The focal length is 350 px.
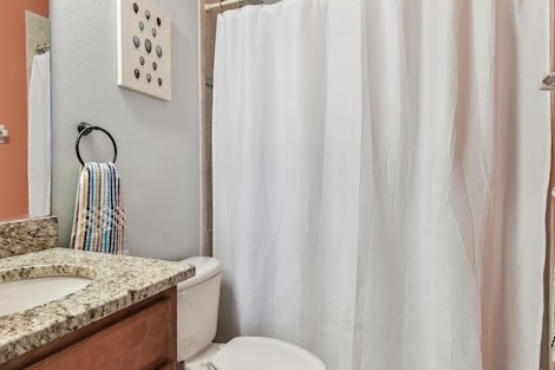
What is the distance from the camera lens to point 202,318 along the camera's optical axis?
140cm

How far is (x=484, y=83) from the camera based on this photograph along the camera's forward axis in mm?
1331

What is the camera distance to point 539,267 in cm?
135

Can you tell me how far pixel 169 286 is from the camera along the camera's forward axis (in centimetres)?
74

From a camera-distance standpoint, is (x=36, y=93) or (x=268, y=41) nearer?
(x=36, y=93)

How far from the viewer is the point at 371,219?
1.47m

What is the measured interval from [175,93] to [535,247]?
153 centimetres

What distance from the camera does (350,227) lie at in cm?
151

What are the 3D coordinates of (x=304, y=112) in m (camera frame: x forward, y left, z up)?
(1.58, -0.11, 0.32)

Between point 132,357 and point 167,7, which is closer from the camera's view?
point 132,357

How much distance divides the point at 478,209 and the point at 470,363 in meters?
0.55

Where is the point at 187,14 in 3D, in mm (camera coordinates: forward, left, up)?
(1597, 425, 796)

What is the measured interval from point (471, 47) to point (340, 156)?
627 millimetres

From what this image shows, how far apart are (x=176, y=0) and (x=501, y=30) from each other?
1316mm

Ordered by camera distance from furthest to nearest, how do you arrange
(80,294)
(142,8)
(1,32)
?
1. (142,8)
2. (1,32)
3. (80,294)

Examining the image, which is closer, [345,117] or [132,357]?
[132,357]

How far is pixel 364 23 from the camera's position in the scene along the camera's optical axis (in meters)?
1.45

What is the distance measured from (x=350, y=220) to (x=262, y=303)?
59cm

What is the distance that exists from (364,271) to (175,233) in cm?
82

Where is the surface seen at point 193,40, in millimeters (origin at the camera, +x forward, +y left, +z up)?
(1651, 410, 695)

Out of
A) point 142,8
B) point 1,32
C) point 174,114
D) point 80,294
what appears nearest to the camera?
point 80,294

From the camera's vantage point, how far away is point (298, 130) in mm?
1588

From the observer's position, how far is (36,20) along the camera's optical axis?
3.13 feet
